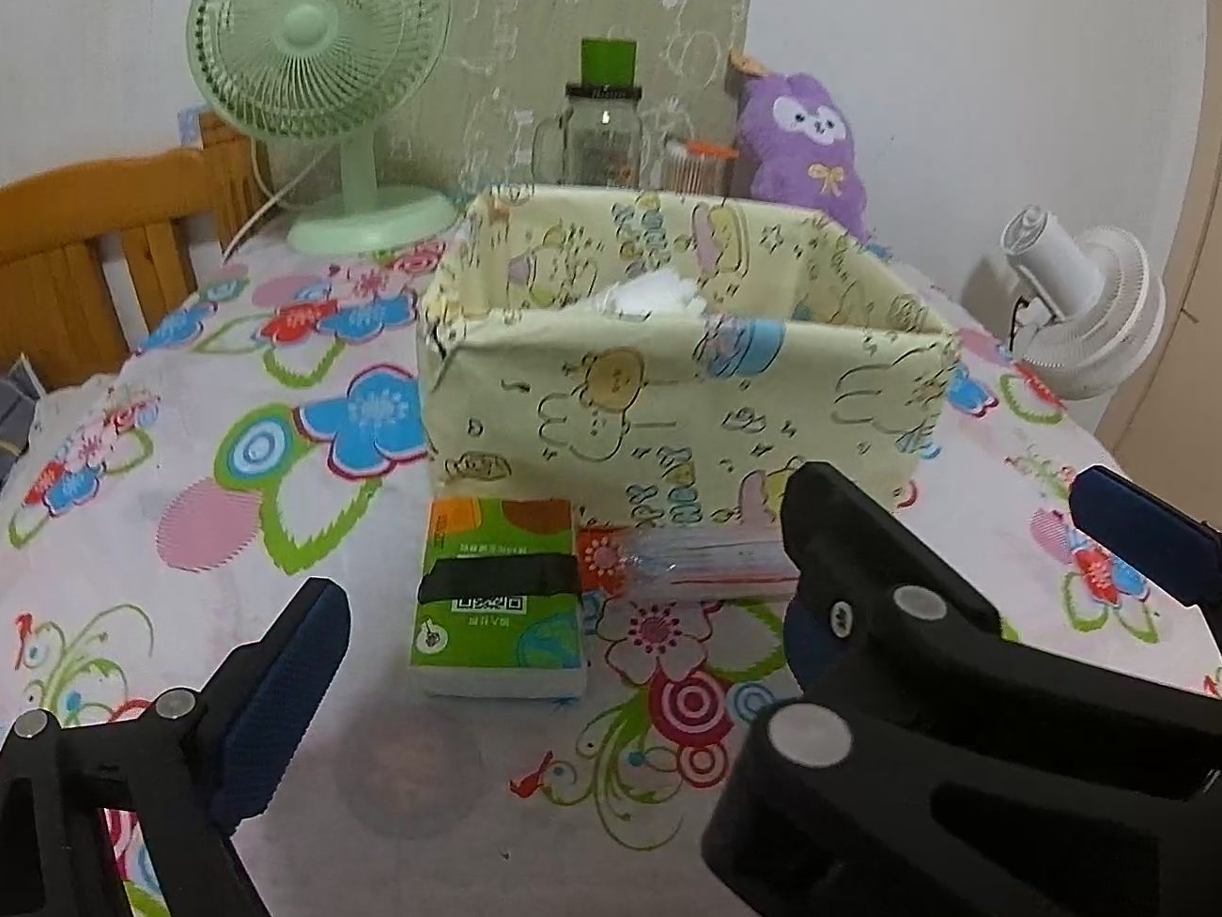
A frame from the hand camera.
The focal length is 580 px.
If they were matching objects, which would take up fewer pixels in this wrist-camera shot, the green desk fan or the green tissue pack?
the green desk fan
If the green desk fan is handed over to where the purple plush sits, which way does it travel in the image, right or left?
right
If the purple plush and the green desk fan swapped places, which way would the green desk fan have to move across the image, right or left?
right
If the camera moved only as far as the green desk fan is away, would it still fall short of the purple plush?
yes
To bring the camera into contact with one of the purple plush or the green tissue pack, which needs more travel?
the purple plush
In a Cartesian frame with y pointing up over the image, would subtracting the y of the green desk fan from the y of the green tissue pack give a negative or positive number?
negative
